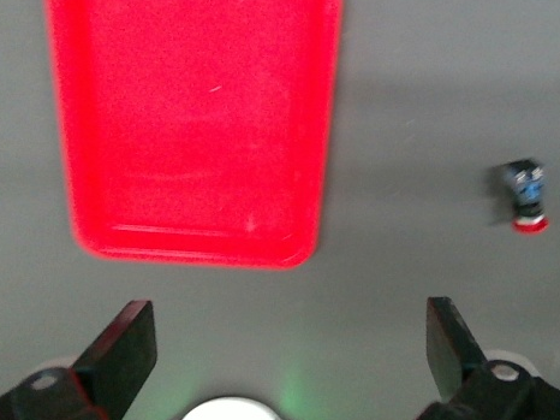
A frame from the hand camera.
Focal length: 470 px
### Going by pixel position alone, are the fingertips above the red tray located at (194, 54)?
No

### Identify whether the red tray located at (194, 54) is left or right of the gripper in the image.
Left

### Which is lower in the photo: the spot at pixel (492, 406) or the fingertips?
The spot at pixel (492, 406)

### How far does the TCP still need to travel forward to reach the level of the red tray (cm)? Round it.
32 cm

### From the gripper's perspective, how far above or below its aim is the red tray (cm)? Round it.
13 cm up

